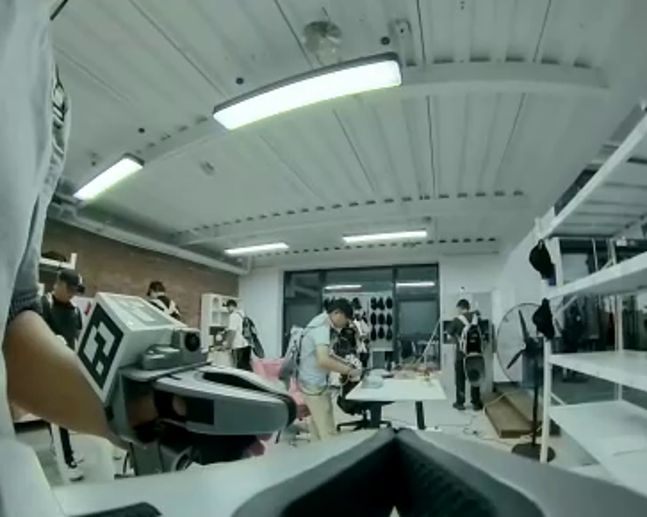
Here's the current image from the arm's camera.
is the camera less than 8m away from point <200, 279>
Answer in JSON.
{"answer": true}
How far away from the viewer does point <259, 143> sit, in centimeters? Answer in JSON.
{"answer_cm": 253}
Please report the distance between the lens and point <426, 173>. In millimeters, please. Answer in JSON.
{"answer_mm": 2748}
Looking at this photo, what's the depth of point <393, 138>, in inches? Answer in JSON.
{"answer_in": 90}
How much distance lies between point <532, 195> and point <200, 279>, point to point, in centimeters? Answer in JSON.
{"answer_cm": 576}
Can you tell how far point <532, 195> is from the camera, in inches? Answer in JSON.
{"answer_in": 104}
